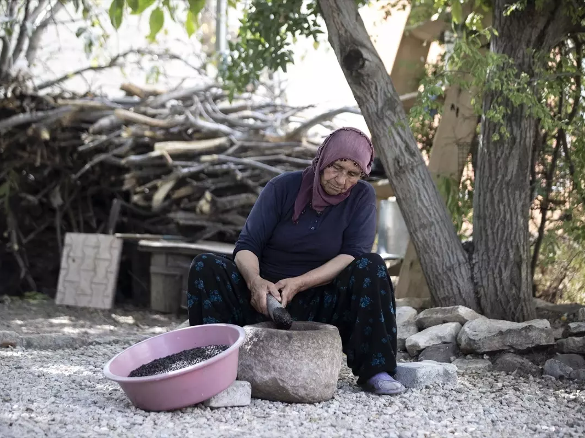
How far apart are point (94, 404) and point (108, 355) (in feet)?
3.94

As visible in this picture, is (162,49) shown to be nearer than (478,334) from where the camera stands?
No

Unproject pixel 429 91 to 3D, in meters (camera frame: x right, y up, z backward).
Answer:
(0.72, 0.67, -3.69)

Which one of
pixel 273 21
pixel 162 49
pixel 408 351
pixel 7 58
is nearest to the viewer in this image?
pixel 408 351

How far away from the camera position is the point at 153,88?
721 cm

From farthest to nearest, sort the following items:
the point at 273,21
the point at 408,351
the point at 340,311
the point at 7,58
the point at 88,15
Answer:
the point at 7,58, the point at 88,15, the point at 273,21, the point at 408,351, the point at 340,311

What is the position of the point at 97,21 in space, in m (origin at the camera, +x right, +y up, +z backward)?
(-1.54, 1.56, -5.51)

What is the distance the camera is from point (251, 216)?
131 inches

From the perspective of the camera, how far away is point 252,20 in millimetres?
4817

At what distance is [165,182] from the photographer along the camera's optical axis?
6261 mm

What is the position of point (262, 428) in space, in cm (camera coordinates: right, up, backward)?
(-11, -76, -252)

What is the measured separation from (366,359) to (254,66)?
257 centimetres

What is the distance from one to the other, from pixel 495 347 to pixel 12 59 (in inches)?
210

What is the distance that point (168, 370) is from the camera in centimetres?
278

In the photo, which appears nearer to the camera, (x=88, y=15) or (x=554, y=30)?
(x=554, y=30)

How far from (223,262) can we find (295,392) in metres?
0.69

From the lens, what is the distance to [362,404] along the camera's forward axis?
293cm

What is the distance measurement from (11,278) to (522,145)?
18.5 ft

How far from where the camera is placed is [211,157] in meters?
6.06

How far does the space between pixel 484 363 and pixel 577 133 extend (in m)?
1.58

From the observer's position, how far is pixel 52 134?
6824mm

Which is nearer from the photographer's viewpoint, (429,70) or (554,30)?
(554,30)

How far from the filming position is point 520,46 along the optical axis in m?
4.10
